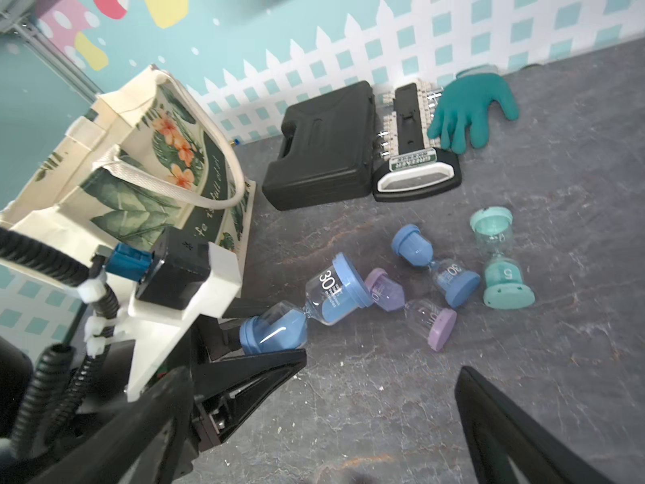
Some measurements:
Right now, the canvas bag at [147, 138] is 33.8 centimetres from the gripper tips.
